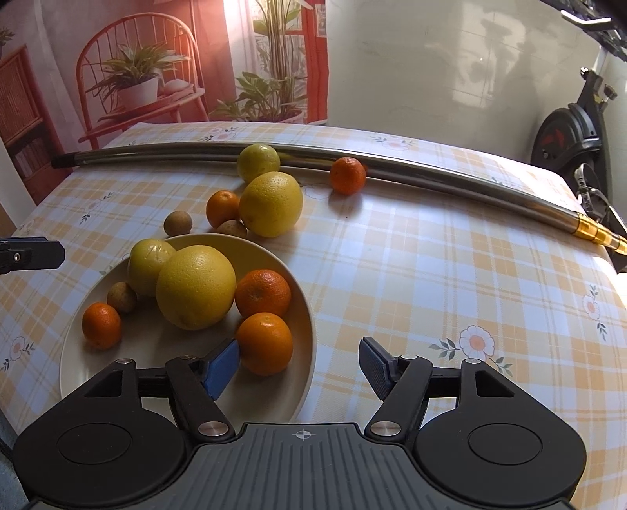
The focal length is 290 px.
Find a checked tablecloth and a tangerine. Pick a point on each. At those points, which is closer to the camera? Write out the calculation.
Checked tablecloth: pixel (451, 275), depth ≈ 23.0 cm
Tangerine: pixel (348, 175), depth ≈ 28.4 cm
Depths: 23.0 < 28.4
Answer: checked tablecloth
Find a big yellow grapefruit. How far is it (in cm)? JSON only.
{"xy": [196, 286], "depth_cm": 17.5}
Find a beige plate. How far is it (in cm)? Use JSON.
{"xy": [302, 314], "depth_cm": 18.8}
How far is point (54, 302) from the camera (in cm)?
23.5
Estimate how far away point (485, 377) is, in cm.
7.4
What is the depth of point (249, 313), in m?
0.190
